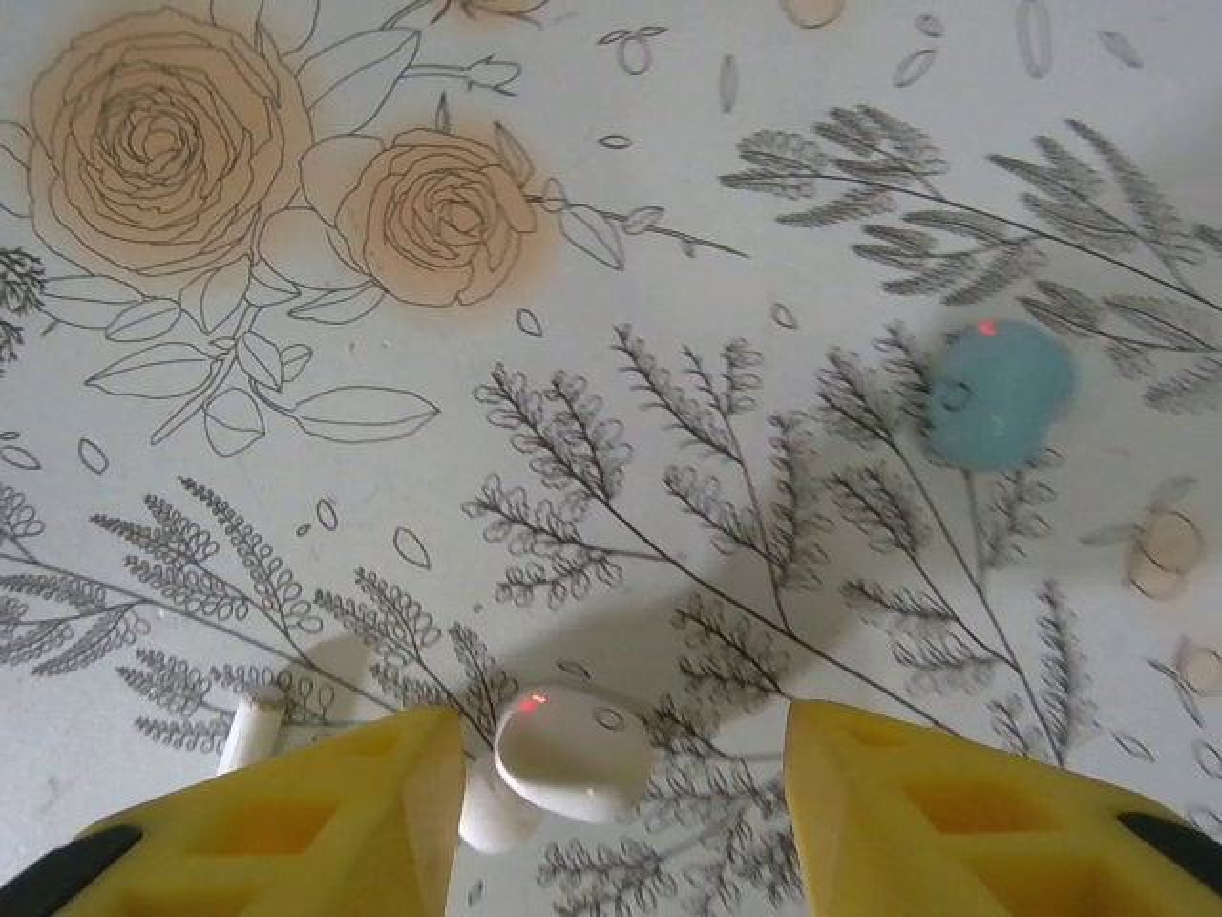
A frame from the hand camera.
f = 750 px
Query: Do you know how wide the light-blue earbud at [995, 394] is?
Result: About 0.016 m
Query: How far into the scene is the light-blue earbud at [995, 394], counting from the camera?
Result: About 0.098 m
